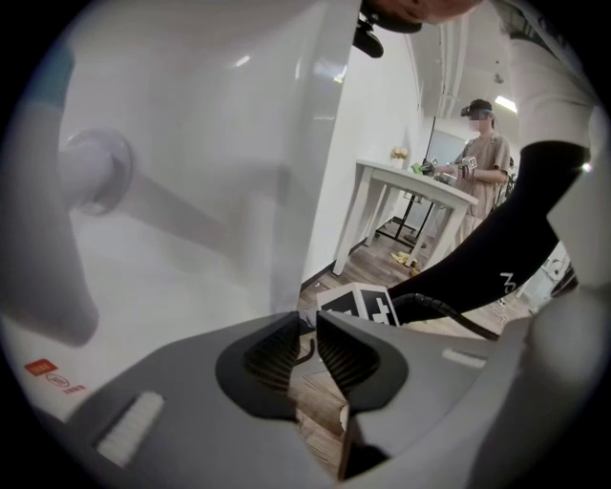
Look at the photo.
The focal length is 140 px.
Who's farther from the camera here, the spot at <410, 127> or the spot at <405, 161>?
the spot at <405, 161>
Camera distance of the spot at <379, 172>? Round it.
61 centimetres
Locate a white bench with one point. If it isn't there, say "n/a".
<410, 182>
